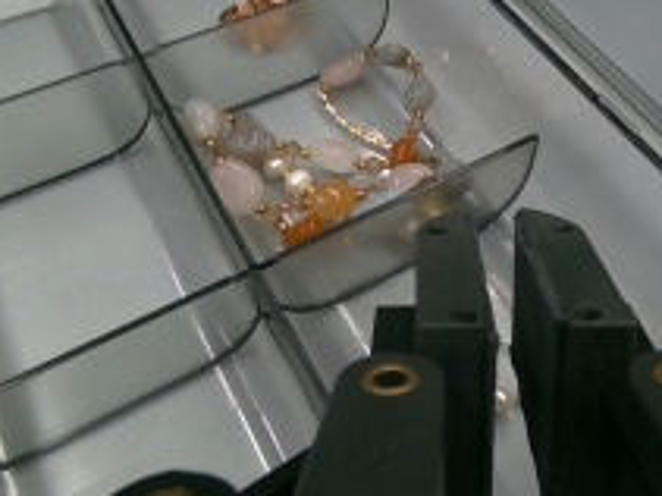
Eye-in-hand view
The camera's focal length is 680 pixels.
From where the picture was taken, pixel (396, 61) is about 0.161m away.
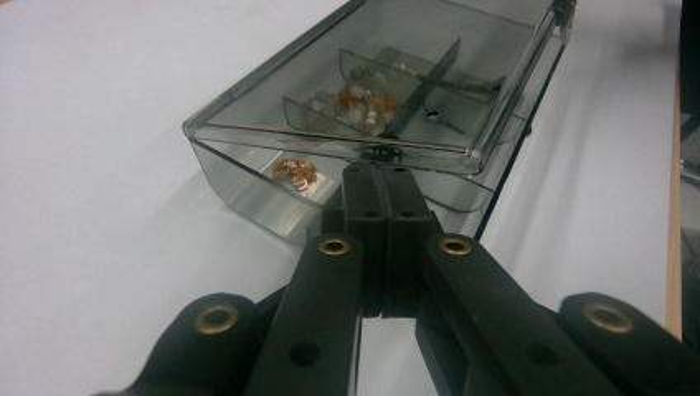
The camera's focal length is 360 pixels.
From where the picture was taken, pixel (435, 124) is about 0.221m away.
